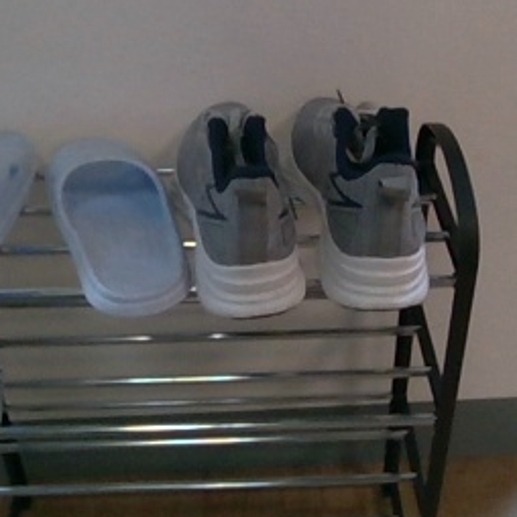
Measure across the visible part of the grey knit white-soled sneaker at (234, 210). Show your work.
Physical size ≈ 6.6 cm
Edge pixels: (193, 217), (285, 202)
Size in the image = √((285 − 193)² + (217 − 202)²) = 93 px
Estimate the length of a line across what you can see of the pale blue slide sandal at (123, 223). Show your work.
Physical size ≈ 7.8 cm
Edge pixels: (68, 243), (170, 208)
Size in the image = √((170 − 68)² + (243 − 208)²) = 108 px
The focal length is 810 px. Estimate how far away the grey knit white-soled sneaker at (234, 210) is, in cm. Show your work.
Distance = focal length × physical size / size in the image = 810 × 6.6 / 93 = 57.5 cm
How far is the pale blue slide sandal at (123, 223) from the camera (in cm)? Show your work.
Distance = focal length × physical size / size in the image = 810 × 7.8 / 108 = 58.5 cm
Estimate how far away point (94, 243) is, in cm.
59.0
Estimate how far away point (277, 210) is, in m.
0.559
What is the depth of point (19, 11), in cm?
63.1
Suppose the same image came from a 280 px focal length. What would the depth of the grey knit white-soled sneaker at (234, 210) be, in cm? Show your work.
Distance = focal length × physical size / size in the image = 280 × 6.6 / 93 = 19.9 cm
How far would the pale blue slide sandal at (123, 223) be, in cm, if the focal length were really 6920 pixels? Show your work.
Distance = focal length × physical size / size in the image = 6920 × 7.8 / 108 = 499.8 cm
